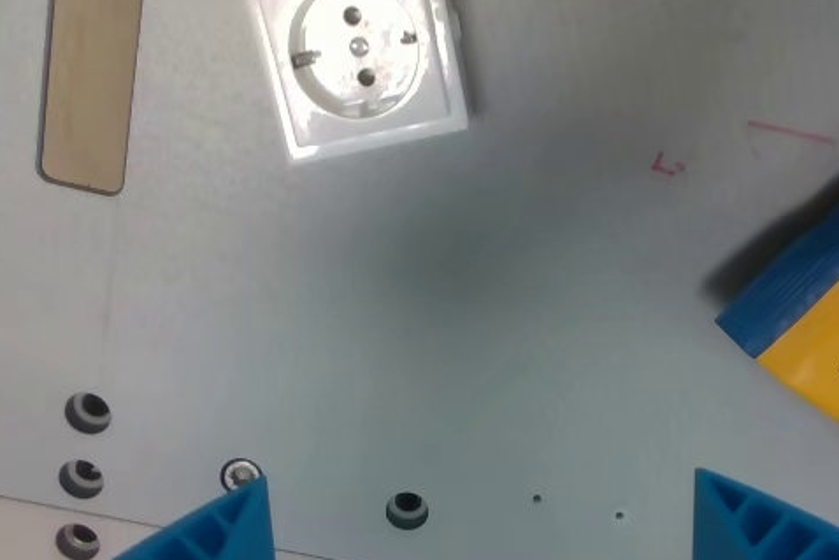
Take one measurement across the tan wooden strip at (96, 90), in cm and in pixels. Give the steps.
True span ≈ 3.2 cm
Opposite edges: (43, 85), (132, 94)
Apparent span = √((132 - 43)² + (94 - 85)²) = 89 px
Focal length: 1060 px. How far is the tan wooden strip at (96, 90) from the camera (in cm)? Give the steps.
Distance from the camera = focal length × true span / apparent span = 1060 × 3.2 / 89 = 38.1 cm
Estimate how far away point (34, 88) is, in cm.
38.5
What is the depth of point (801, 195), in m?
0.402
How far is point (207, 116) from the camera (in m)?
0.389
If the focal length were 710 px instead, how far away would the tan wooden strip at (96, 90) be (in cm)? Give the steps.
Distance from the camera = focal length × true span / apparent span = 710 × 3.2 / 89 = 25.5 cm
